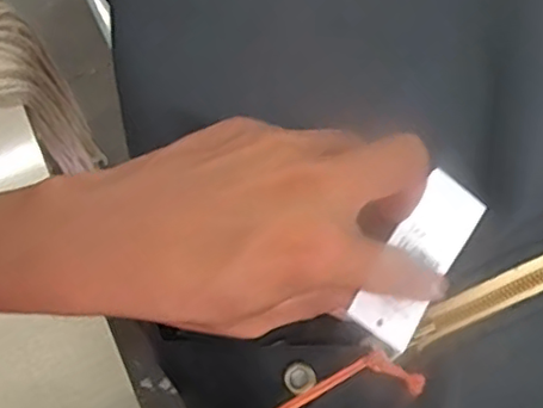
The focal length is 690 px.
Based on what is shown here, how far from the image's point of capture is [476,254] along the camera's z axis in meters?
0.327

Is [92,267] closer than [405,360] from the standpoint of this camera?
Yes

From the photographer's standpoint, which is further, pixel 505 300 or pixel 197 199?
pixel 505 300

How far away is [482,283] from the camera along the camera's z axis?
0.323 meters

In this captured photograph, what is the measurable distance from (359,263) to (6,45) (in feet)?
1.918

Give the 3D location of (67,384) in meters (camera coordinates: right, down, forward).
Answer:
(-0.193, 0.171, 0.649)

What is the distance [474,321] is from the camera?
318 mm

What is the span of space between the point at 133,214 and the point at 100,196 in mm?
17

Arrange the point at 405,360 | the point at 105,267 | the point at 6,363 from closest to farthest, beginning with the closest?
the point at 105,267 < the point at 405,360 < the point at 6,363

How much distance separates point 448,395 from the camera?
30.4cm

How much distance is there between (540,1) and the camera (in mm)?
351

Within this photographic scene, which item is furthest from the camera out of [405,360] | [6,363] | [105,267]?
[6,363]

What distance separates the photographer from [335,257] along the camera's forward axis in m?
0.252

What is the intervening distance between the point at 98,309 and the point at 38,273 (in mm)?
25

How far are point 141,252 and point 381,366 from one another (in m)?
0.127

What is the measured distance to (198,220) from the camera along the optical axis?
0.246m

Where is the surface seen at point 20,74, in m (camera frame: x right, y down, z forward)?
(-0.261, -0.135, 0.719)

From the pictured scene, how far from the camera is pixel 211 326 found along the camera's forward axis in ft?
0.873

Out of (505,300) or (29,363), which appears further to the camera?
(29,363)

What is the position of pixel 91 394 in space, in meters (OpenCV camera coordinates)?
(-0.171, 0.181, 0.653)

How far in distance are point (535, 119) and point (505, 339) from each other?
0.108m

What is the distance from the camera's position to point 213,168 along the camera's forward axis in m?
0.258

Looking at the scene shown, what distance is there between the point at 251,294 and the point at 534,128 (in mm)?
173
